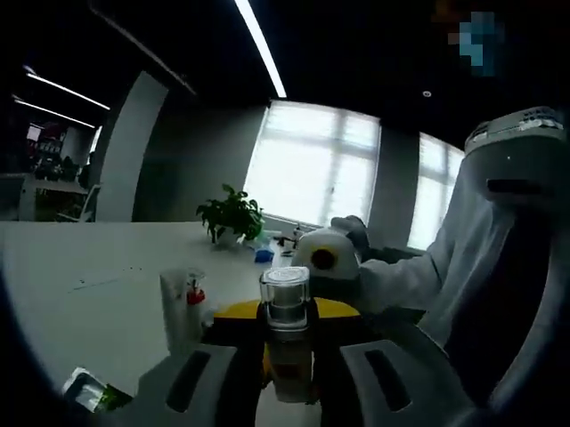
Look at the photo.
Operator: Tell me which of point (162, 172) and point (271, 263) sits nearer to the lens.
Robot: The closer one is point (271, 263).
Operator: Give me the depth of point (223, 214).
Robot: 99.9 cm or so.
Operator: the camera and point (343, 258) less than 10 cm apart?
Robot: no
Operator: What's the spatial distance between point (223, 214) and point (167, 295)?
Robot: About 83.6 cm apart.
Operator: How far back from the lens is point (235, 197)?
Robot: Maybe 111.5 cm.
Operator: Can you tell if point (167, 295) is more than 9 cm away from the camera?
Robot: yes
Operator: I'm checking: point (393, 223) further than 500 cm from the camera?
Robot: no
